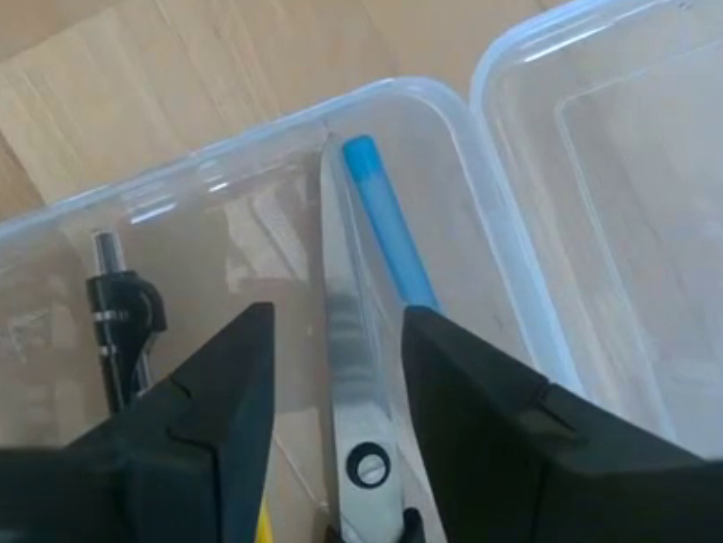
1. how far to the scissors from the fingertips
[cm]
Distance is 4.2 centimetres.
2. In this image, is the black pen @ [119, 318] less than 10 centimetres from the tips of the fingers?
yep
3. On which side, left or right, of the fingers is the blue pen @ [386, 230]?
It's right for the blue pen @ [386, 230].
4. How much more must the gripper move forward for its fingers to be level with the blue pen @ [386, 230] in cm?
4.5 centimetres more.
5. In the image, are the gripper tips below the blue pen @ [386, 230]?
Yep.
